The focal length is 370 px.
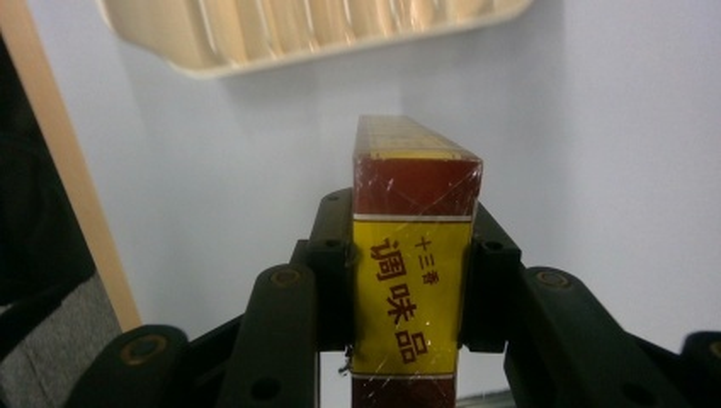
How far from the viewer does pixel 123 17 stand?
7.05 inches

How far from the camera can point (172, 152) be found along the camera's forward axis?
0.277 metres

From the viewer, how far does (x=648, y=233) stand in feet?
1.016

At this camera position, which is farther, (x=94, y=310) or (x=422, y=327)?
(x=94, y=310)

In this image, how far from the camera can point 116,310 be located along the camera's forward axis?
324mm

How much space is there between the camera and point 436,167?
0.074 meters

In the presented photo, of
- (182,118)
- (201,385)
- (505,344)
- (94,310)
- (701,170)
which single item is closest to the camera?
(201,385)

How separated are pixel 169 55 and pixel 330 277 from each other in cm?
24.2

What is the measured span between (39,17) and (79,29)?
0.025m

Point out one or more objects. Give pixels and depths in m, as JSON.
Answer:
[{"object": "yellow box", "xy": [414, 281], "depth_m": 0.080}]

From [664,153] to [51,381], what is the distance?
1.612 metres

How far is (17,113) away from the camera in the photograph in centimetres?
29.0

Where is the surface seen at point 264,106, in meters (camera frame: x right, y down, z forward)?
(-0.070, -0.072, 0.272)

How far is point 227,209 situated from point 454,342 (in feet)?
0.798

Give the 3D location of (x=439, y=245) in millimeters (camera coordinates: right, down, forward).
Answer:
(17, 9, 78)

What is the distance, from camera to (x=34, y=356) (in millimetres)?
1135

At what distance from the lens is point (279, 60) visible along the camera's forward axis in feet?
0.819
